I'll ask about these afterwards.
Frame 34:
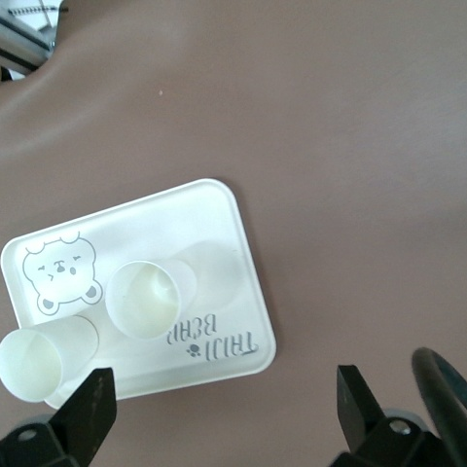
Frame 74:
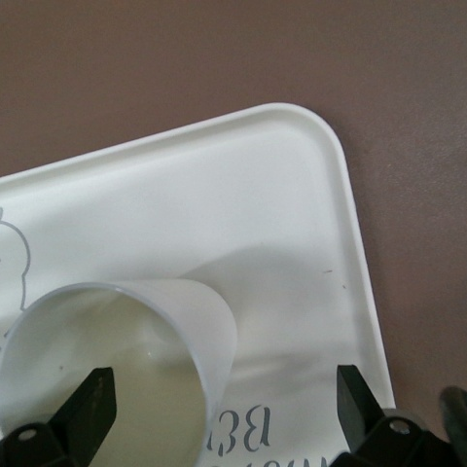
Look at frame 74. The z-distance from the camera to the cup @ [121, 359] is 0.181m.
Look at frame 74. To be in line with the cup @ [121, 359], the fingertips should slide 0.052m left.
